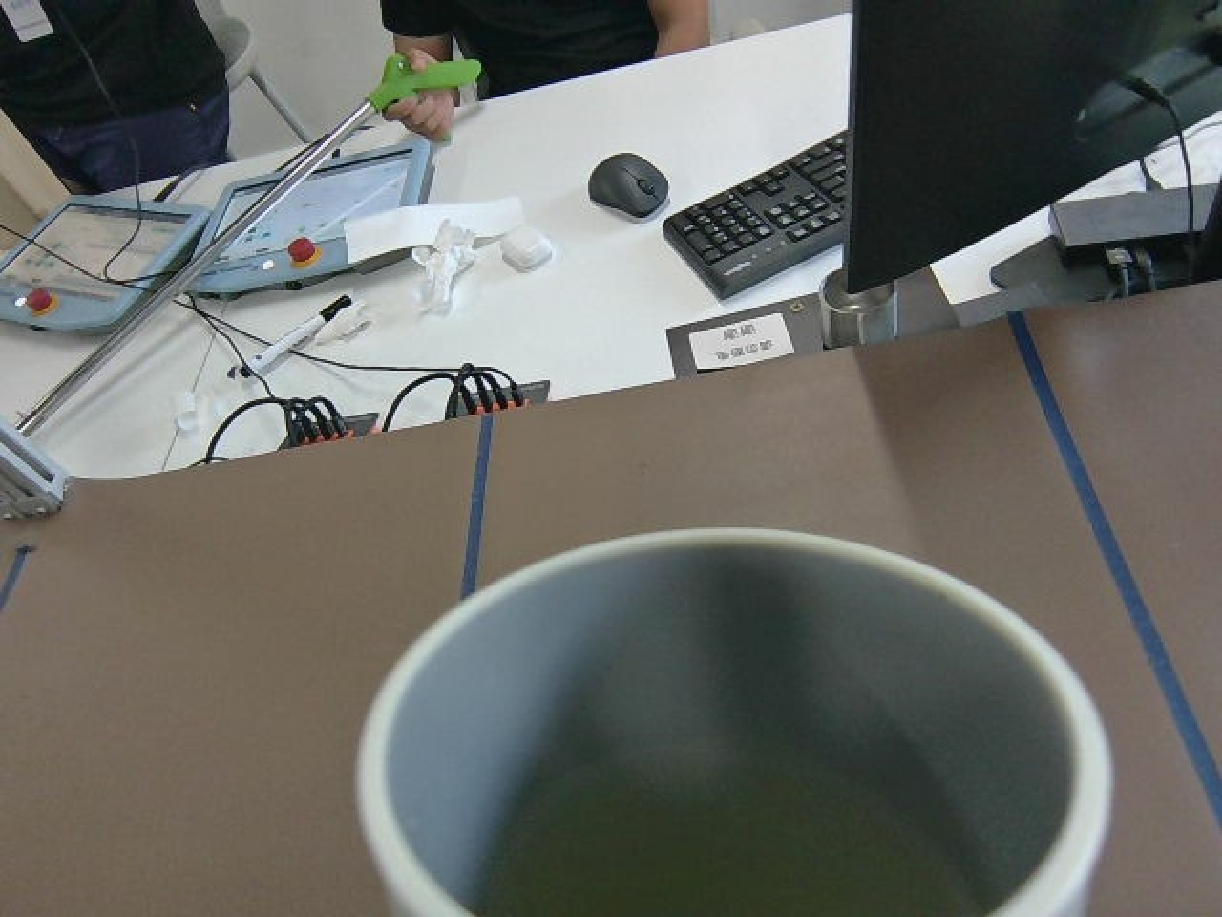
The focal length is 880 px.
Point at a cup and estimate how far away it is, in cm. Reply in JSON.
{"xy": [701, 721], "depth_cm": 16.1}
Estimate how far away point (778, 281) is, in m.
0.862
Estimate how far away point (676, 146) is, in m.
1.045
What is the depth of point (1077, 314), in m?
0.625
